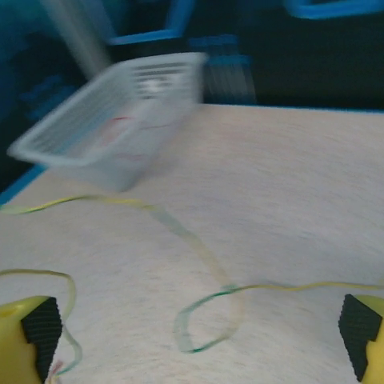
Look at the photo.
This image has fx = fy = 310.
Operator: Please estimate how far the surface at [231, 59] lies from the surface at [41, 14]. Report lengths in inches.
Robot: 18.3
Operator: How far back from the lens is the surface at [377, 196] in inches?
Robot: 14.7
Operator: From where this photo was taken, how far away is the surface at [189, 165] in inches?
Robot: 21.5
